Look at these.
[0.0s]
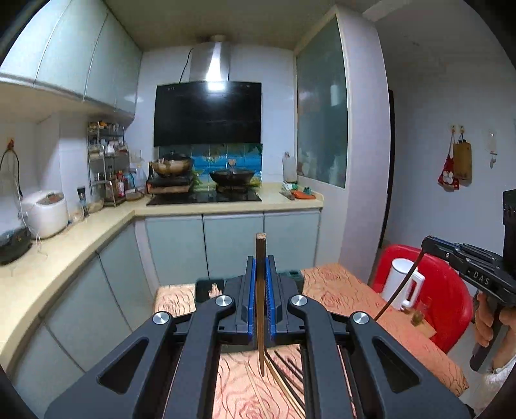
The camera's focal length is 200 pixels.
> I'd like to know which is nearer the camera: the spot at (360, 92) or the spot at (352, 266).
The spot at (360, 92).
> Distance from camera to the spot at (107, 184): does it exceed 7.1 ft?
No.
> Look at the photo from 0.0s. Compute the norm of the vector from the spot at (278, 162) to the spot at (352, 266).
3.4 ft.
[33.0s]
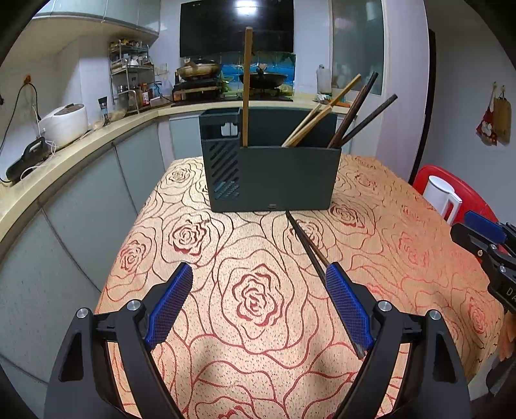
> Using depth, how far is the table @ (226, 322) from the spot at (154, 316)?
0.4 ft.
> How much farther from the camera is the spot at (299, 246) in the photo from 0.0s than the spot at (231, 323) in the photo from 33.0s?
3.7 ft.
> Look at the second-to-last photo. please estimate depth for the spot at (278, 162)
5.5 ft.
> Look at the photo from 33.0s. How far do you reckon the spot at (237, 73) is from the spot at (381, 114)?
3.7 ft.
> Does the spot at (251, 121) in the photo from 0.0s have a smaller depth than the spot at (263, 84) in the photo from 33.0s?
No.
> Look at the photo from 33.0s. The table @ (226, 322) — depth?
0.6 ft.
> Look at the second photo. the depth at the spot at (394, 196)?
1.3 ft.
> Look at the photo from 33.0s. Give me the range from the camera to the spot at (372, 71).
2.4 ft.
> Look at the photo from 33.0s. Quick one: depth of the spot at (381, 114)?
2.5 ft.
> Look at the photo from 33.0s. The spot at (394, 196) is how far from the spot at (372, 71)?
2.8 ft.
